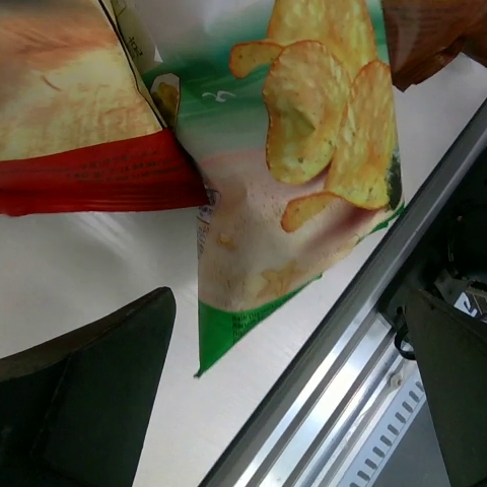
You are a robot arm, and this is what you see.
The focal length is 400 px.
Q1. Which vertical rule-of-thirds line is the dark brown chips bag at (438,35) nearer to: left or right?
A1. right

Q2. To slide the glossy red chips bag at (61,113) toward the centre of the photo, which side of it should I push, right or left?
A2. left

